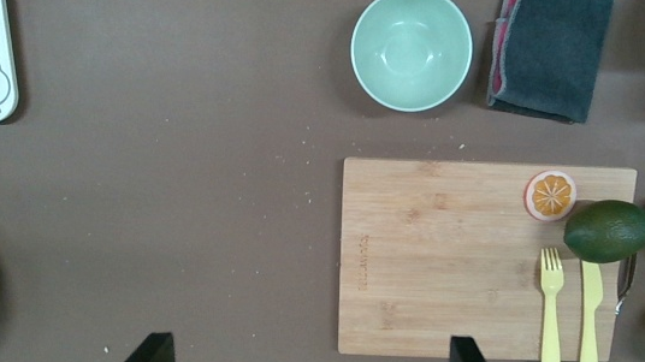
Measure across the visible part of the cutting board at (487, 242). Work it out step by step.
Actual size: about 23.1 cm
Edge pixels: (483, 352), (490, 163)
Size in pixels = sqrt((490 - 483)^2 + (352 - 163)^2) = 189 px
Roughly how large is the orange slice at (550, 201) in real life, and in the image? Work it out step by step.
Actual size: about 5.7 cm
Edge pixels: (550, 170), (550, 220)
Size in pixels = 220 - 170 = 50 px
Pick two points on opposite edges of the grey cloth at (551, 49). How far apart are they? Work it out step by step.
Actual size: about 11.4 cm
Edge pixels: (495, 39), (599, 58)
Size in pixels = sqrt((599 - 495)^2 + (58 - 39)^2) = 106 px
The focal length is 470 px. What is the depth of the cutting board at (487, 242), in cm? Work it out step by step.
Depth = focal length * actual size / size in pixels = 470 * 23.1 / 189 = 57.4 cm
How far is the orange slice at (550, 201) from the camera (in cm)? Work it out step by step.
Depth = focal length * actual size / size in pixels = 470 * 5.7 / 50 = 53.6 cm
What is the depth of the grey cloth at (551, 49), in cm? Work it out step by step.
Depth = focal length * actual size / size in pixels = 470 * 11.4 / 106 = 50.5 cm
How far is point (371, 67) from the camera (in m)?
0.492
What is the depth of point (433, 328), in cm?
55.4
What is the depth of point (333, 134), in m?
0.529
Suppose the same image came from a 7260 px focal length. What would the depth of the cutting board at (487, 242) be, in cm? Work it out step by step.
Depth = focal length * actual size / size in pixels = 7260 * 23.1 / 189 = 887.3 cm
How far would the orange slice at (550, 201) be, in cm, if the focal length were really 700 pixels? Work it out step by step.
Depth = focal length * actual size / size in pixels = 700 * 5.7 / 50 = 79.8 cm
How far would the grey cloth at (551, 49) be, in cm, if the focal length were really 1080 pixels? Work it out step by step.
Depth = focal length * actual size / size in pixels = 1080 * 11.4 / 106 = 116.2 cm
